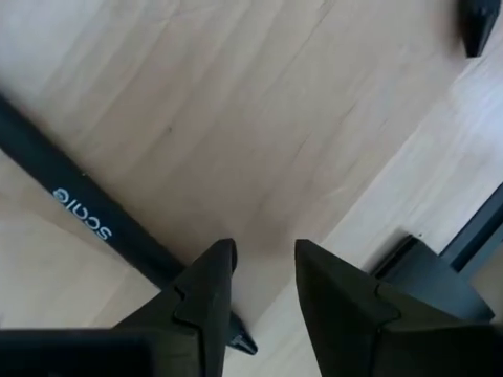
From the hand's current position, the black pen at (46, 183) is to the left.
